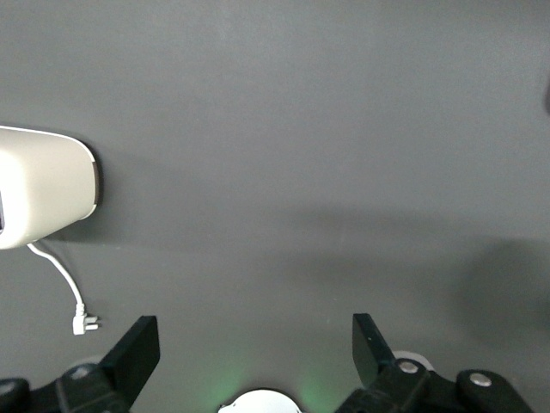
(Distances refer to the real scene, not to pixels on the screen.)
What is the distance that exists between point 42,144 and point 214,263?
30.5 cm

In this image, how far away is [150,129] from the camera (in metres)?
0.512

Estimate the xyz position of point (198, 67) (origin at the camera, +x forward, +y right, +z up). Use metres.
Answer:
(0.483, -0.115, 0.208)

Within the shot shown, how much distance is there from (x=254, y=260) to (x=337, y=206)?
0.540ft

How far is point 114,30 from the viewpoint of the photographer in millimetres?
474

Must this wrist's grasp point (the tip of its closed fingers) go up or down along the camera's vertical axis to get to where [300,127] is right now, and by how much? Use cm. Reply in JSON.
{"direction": "up", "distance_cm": 18.6}

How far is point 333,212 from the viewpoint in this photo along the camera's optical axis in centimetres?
53.5

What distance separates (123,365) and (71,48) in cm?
52.9

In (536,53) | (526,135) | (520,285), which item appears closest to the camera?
(536,53)

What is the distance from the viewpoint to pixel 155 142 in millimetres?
517

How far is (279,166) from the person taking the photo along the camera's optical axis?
1.701 feet

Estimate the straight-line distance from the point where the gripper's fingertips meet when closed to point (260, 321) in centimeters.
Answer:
45.6

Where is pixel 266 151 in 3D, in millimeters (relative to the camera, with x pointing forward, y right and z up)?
(513, -17, 90)

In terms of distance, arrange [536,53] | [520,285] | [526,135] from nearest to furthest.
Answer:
[536,53] → [526,135] → [520,285]

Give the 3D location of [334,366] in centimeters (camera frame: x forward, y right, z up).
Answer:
(61.7, 10.6, -29.2)

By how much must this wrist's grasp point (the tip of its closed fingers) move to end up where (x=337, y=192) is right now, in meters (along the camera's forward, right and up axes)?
(0.361, 0.104, 0.090)

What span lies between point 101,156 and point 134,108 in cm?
9.5

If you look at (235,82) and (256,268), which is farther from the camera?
(256,268)

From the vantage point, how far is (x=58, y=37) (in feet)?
1.576

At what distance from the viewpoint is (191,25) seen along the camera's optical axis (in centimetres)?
46.8

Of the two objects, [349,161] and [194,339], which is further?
[194,339]

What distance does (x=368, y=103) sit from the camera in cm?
48.7

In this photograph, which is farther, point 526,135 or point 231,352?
point 231,352

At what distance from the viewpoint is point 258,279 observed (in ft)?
1.885

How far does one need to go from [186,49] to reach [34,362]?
2.153 ft

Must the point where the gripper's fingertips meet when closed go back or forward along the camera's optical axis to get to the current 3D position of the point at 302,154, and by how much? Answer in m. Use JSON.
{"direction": "forward", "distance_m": 0.347}

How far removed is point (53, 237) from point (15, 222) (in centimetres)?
19.8
